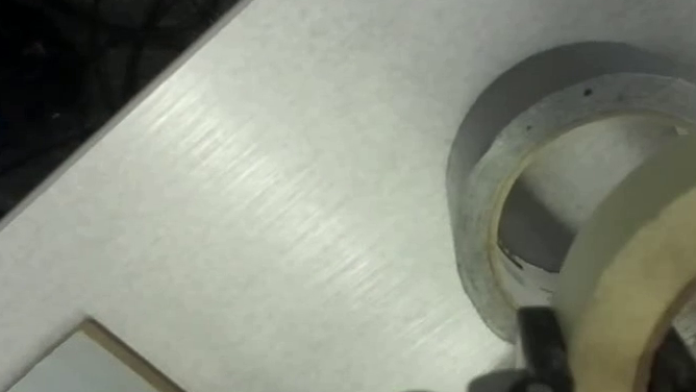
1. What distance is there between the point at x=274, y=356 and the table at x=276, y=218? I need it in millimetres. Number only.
62
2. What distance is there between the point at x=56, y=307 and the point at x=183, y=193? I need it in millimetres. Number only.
73
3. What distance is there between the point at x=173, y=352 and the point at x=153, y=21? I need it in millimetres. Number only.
785
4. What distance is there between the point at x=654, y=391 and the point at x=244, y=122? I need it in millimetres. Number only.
184
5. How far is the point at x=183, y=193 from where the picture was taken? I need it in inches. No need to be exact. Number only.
12
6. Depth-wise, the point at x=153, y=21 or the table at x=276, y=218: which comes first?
table at x=276, y=218
